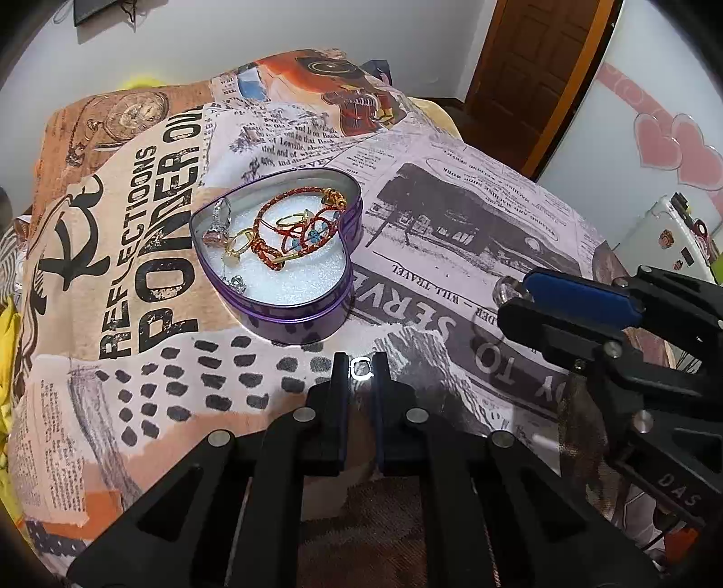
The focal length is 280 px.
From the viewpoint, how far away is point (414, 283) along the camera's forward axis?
0.150 meters

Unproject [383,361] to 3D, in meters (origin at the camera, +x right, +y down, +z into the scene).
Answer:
(0.009, 0.029, 0.112)

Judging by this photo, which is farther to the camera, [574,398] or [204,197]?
[204,197]

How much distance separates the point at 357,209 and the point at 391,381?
3.68 inches

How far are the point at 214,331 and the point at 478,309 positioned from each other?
141 mm

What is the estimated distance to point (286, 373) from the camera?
12.3 centimetres

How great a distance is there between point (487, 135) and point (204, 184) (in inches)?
78.37

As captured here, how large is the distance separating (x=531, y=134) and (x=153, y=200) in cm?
190.9

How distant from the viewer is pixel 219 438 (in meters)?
0.064

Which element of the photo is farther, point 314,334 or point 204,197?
point 204,197

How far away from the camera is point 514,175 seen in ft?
0.782

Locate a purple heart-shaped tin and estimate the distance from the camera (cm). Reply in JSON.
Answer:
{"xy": [289, 312], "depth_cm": 11.0}

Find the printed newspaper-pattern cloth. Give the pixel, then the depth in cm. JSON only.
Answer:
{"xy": [452, 235], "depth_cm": 17.2}

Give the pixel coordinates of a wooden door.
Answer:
(533,59)

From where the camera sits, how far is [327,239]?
13.1 centimetres

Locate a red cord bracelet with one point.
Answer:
(289,226)

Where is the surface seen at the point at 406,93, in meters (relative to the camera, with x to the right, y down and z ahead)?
(0.300, -1.330, 1.512)

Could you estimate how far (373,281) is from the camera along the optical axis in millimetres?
152

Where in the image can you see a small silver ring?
(362, 367)

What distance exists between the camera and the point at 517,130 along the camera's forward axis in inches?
54.55

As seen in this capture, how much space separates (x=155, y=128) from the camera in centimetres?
19.3

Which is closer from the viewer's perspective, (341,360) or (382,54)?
(341,360)
